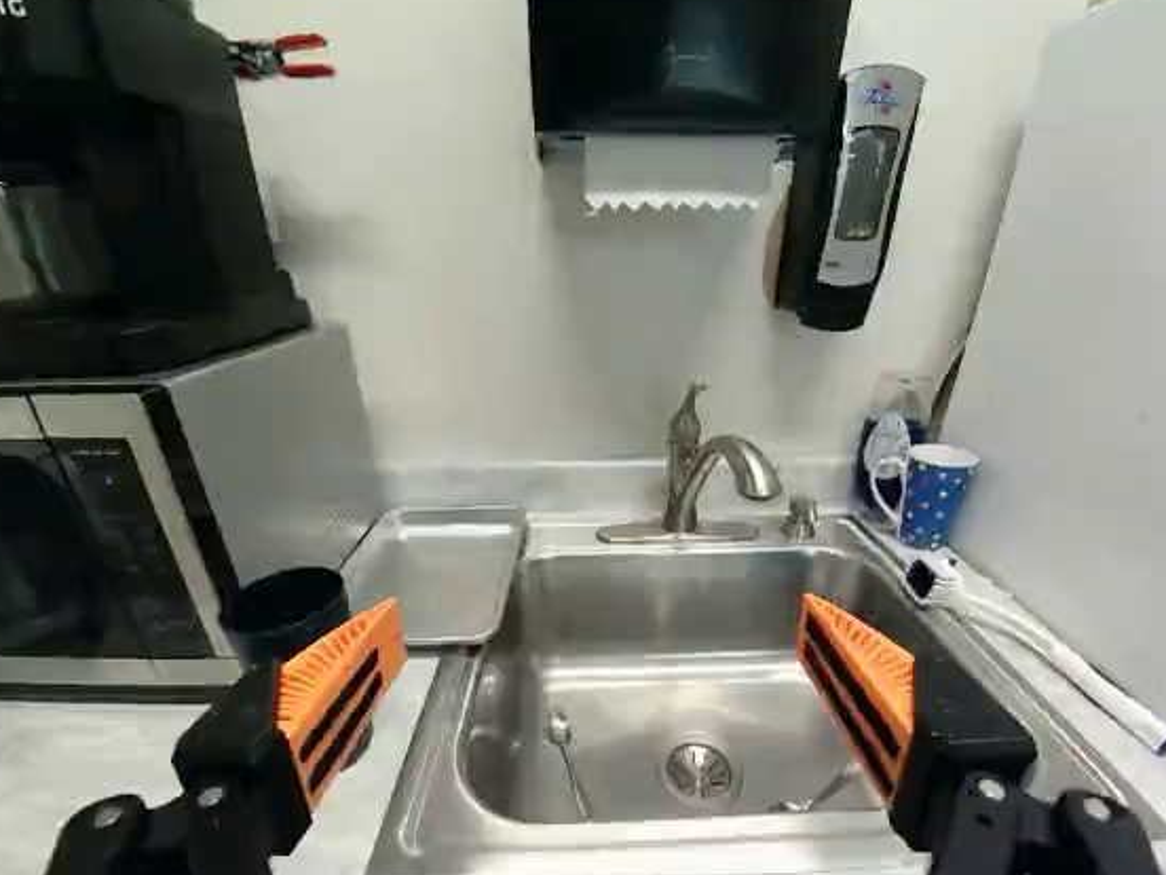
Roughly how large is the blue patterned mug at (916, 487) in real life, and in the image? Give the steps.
Actual size ≈ 14.0 cm
Edges: (898, 533), (934, 445)
Size in pixels = √((934 - 898)² + (533 - 445)²) = 95 px
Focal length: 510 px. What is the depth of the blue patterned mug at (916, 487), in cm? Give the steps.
Distance from the camera = focal length · actual size / size in pixels = 510 · 14.0 / 95 = 75.2 cm
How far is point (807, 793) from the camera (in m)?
0.642
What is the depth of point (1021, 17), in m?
0.610
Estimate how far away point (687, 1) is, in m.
0.441
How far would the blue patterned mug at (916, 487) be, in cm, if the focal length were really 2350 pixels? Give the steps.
Distance from the camera = focal length · actual size / size in pixels = 2350 · 14.0 / 95 = 346.3 cm
